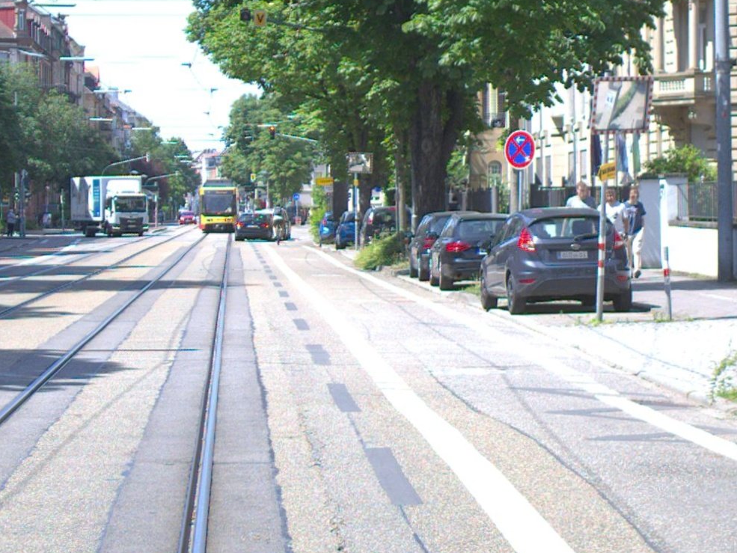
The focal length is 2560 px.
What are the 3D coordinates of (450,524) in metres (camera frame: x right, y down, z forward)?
(0.38, 1.15, 12.03)

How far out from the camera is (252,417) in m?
17.9

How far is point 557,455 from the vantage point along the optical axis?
1564 cm

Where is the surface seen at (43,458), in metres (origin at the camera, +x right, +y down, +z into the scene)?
(-1.92, 1.07, 15.13)

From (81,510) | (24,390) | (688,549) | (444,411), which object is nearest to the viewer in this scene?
(688,549)

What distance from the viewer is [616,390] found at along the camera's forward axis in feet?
72.1

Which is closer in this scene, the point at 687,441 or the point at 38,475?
the point at 38,475

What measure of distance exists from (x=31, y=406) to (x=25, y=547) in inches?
306

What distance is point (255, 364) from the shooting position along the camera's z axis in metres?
23.9

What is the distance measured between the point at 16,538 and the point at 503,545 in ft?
7.18

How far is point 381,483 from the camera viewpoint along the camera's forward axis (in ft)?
45.5

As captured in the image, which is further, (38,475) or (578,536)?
(38,475)

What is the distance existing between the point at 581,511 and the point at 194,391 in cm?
786

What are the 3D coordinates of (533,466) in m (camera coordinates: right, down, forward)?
(0.96, 1.10, 14.99)

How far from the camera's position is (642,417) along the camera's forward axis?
63.3 feet

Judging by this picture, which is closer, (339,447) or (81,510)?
(81,510)

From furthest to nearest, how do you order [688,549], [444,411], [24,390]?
[24,390]
[444,411]
[688,549]

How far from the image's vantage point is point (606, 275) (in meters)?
35.1

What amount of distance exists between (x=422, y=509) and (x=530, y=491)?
1.08 m

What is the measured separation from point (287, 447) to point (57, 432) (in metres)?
1.80

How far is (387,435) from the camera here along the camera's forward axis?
16.5 meters

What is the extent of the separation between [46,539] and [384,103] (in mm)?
63729

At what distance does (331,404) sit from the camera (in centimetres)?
1935
